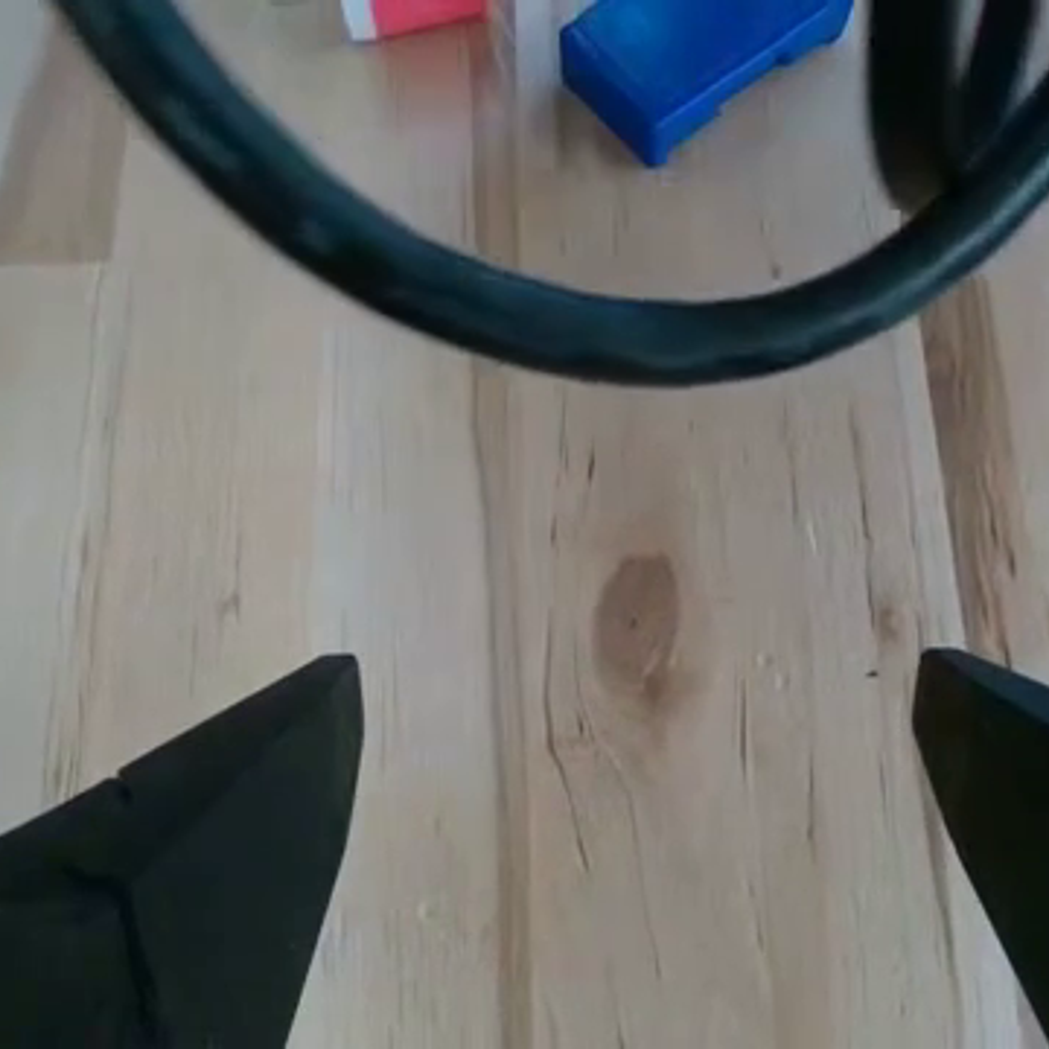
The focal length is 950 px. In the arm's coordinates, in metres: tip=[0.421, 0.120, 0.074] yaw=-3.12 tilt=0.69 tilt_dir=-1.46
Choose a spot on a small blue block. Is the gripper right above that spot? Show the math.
Small blue block: pixel (662, 56)
Spot straight below the gripper: (654, 754)
Gap right in the picture ≈ 0.006 m
Gap up in the picture ≈ 0.149 m
Picture right, in the arm's axes = (cos(yaw), sin(yaw)) = (cos(-3.12), sin(-3.12)) = (-1.000, -0.022)
Picture up, in the arm's axes = (-sin(yaw), cos(yaw)) = (0.022, -1.000)
Move = gap right · picture right + gap up · picture up = 0.006 · (-1.000, -0.022) + 0.149 · (0.022, -1.000) = (-0.003, -0.149) m
Target = tip + move = (0.421, 0.120) + (-0.003, -0.149) = (0.418, -0.029) m
Distance to move = √((-0.003)² + (-0.149)²) = 0.149 m
Lined up (within 0.02 m)? 0.149 ≥ 0.02, so no
